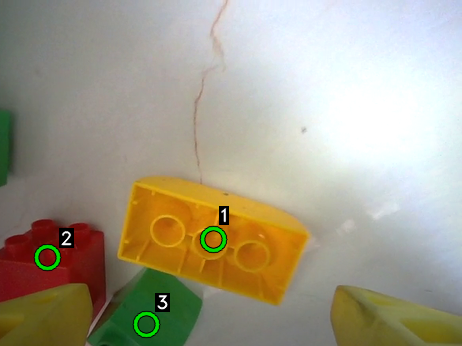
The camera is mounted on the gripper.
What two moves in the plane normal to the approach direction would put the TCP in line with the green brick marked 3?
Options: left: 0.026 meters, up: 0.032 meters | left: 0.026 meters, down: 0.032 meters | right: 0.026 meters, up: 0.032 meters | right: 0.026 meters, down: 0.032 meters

left: 0.026 meters, down: 0.032 meters

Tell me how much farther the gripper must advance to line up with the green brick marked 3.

0.018 meters

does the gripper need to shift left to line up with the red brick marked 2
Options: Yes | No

Yes

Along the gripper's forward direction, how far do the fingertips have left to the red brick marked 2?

0.023 meters

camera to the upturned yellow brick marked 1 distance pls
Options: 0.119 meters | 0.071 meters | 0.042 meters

0.119 meters

